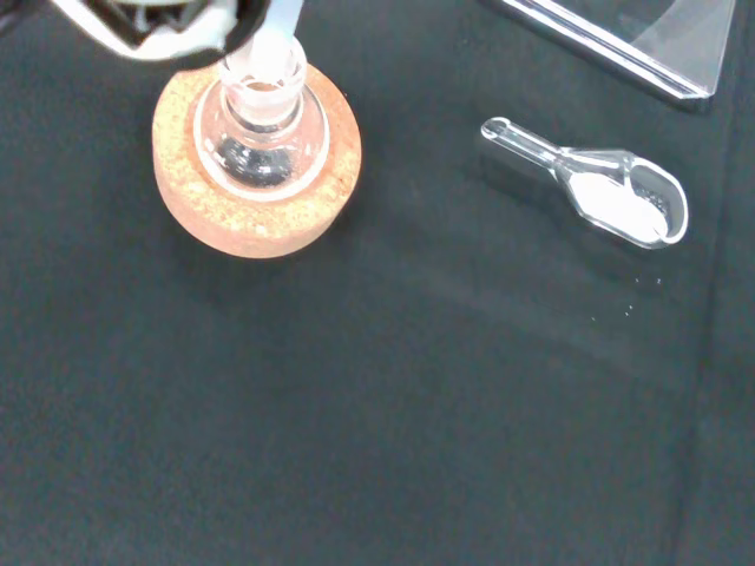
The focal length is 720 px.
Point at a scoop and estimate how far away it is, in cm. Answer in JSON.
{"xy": [617, 189], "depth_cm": 33.8}
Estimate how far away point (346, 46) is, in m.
0.329
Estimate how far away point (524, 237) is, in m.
0.333
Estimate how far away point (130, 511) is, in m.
0.258
